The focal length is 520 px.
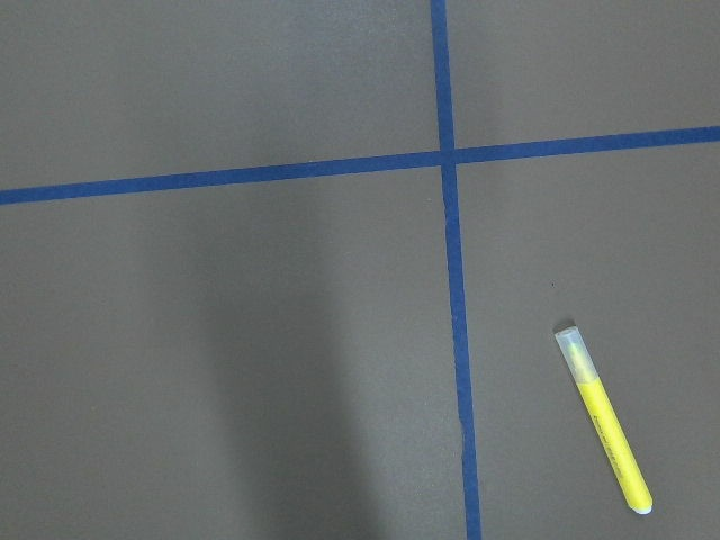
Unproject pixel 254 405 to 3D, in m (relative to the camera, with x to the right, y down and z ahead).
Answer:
(-0.075, 0.098, 0.369)

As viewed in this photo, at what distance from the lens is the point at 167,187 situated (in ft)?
1.196

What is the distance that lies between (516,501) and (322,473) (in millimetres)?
138

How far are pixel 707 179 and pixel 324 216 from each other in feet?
0.844

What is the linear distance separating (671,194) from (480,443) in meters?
0.212

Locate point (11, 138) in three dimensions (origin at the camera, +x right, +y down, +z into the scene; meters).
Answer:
(-0.248, -0.092, 0.368)

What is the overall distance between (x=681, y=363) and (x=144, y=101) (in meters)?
0.411

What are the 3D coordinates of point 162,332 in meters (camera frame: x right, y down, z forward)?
(-0.141, 0.046, 0.370)

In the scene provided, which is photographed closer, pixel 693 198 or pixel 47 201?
pixel 693 198

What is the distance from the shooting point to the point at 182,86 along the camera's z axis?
0.360 m

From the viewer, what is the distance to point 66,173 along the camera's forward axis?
0.367 meters

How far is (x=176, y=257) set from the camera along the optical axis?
1.203ft

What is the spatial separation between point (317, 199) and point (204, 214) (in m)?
0.081

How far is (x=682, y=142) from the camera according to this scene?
0.344 metres

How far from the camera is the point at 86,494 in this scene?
379 mm

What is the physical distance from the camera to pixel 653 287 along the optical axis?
1.148 feet

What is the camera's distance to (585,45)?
344 mm

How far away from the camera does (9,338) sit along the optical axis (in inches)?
14.81

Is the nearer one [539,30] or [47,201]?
[539,30]

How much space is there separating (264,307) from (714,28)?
354 millimetres
